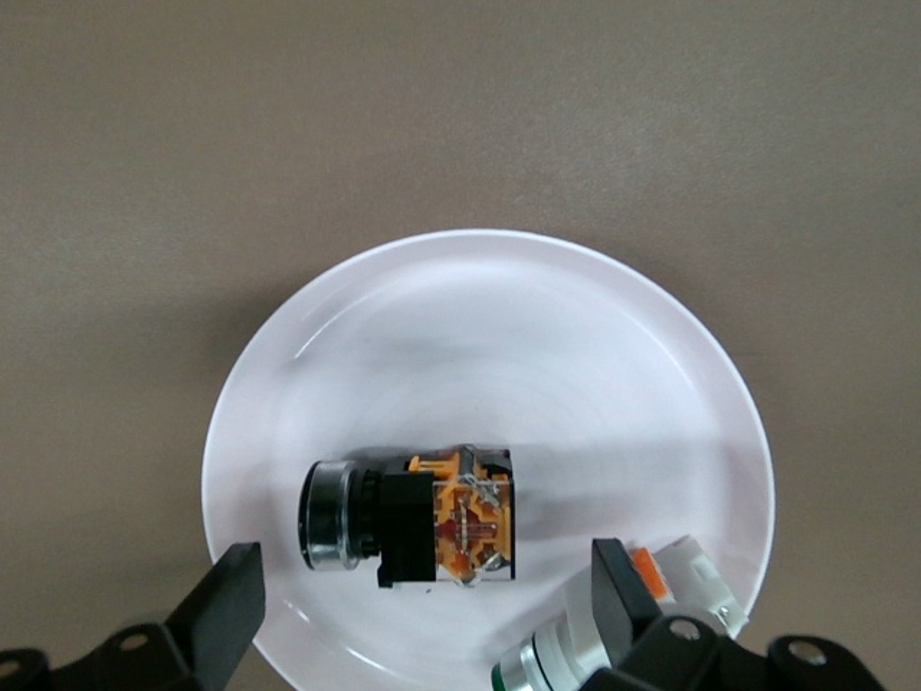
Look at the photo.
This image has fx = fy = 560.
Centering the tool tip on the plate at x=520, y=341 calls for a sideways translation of 3.0 cm to the right.
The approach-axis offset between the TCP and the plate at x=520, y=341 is 2.7 cm.
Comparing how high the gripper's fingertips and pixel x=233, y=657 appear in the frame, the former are higher.
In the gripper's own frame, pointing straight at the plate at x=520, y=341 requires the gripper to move up.
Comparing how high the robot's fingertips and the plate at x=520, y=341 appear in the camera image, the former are lower.
